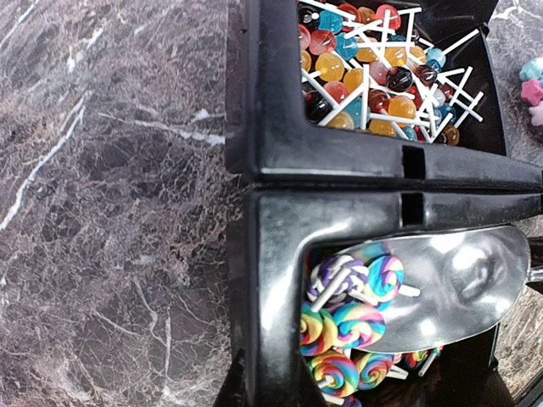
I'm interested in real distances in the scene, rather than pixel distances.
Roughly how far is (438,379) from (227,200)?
184mm

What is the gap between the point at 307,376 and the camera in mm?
66

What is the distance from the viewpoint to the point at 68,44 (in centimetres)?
18.0

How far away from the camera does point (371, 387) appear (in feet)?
0.407

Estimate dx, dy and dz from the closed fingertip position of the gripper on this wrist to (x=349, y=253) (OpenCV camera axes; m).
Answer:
(0.031, -0.035, 0.018)

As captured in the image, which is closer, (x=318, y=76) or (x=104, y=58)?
(x=318, y=76)

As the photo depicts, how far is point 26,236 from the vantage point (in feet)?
0.575

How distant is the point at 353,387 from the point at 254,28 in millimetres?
135

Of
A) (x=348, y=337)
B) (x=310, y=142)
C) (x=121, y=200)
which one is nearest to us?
(x=310, y=142)

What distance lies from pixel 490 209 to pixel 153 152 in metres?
0.179

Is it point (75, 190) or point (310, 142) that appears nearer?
point (310, 142)

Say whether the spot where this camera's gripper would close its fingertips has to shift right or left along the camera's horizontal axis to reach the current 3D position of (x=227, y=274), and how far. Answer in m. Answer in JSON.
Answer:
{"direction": "left", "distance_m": 0.025}

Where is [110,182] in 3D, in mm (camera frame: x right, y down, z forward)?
(-102, -15, 176)

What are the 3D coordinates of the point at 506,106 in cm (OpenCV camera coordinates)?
(20.3, -8.2, 17.5)

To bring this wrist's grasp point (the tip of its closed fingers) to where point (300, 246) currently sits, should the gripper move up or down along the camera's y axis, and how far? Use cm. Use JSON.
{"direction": "up", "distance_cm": 4.6}

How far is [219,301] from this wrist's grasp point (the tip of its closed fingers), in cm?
8.6

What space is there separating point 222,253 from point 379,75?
13.6cm

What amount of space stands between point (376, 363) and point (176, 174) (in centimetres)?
15.5

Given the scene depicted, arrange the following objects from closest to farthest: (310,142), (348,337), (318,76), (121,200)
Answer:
1. (310,142)
2. (348,337)
3. (318,76)
4. (121,200)

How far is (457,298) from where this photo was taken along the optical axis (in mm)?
115

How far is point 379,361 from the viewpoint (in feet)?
0.395

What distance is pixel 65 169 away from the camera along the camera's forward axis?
0.177 metres

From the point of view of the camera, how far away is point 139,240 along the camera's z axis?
6.86 inches

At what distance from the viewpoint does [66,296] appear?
17.3 centimetres

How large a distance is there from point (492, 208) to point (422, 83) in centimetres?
10.3

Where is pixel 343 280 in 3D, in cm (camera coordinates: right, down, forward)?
(3.0, 2.9, 10.7)

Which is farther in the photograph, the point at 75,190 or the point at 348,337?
the point at 75,190
